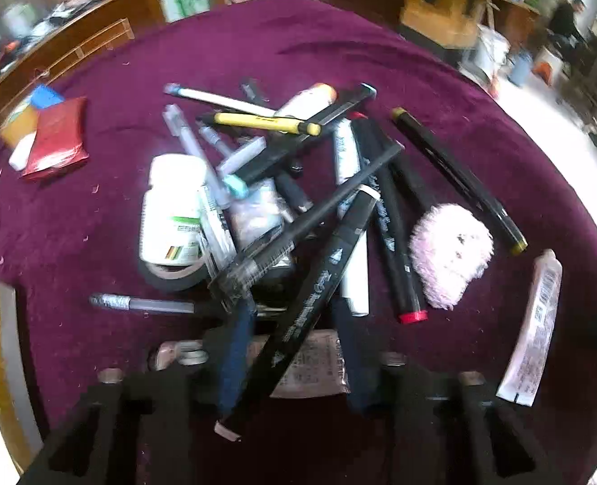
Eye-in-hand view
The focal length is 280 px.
Depth estimate for the white pill bottle located at 174,211, please.
A: 0.144 meters
B: 0.231 meters
C: 0.369 meters
D: 0.090 meters
A
ok so the tape roll located at 172,276 and the purple cloth located at 334,45, which one is further away from the camera in this shot
A: the tape roll
B: the purple cloth
B
What distance is the flat tube located at 311,366 from the camera at?
A: 0.783 meters
B: 0.229 meters
C: 0.124 meters
D: 0.424 meters
C
Please report the distance between the lens and the pink plush located at 451,254.
A: 0.235 meters
B: 0.387 meters
C: 0.143 meters
D: 0.638 meters
C
Which one's further back, point 270,150 or point 442,295?
A: point 442,295
B: point 270,150
B
Which sits further from the lens, the long black marker located at 311,306 or point 180,55?
A: point 180,55
B: the long black marker located at 311,306
A
